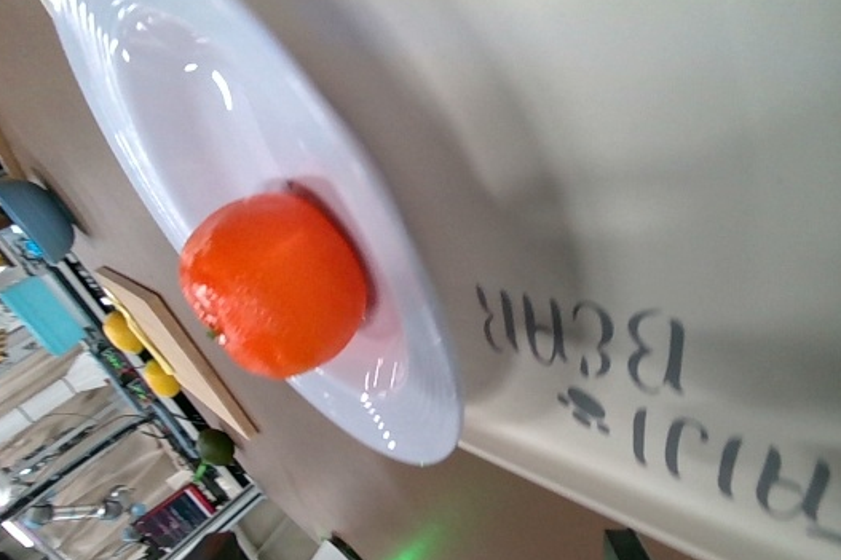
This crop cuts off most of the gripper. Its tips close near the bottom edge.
In the wrist view, how should the gripper be shifted to sit in line with the orange? Report lengths in centimeters. Answer in JSON. Count left and up as positive.
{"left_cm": 5.9, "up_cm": 6.3}
gripper to the plate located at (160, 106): go left or go right? Answer in JSON.
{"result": "left"}
Would a 10 centimetres advance of the TCP along its approach vector fall short of the orange? Answer in JSON.
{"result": false}
Is the gripper going to be short of the plate even after moving 6 centimetres in the direction it points? Answer in JSON.
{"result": true}
To line the tool tip up with the plate, do you move up or down in the image? Answer in JSON.
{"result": "up"}
